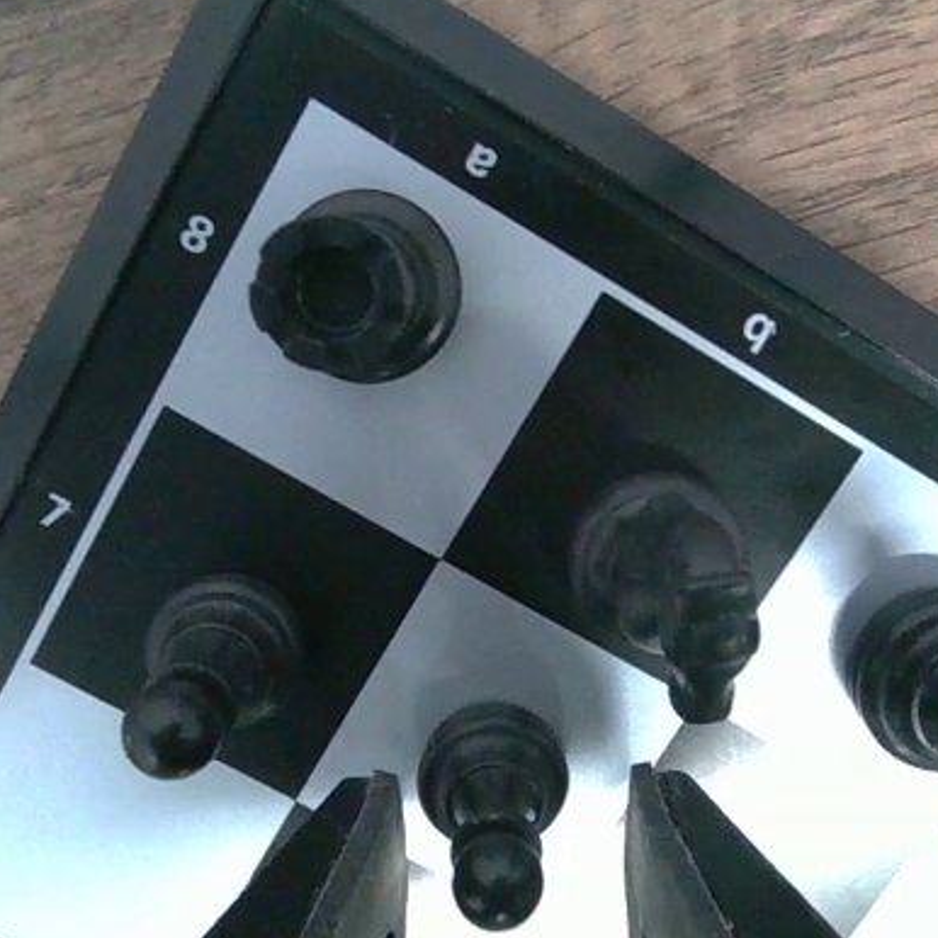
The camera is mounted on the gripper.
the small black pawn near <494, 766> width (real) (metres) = 0.013
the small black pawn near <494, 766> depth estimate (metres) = 0.094
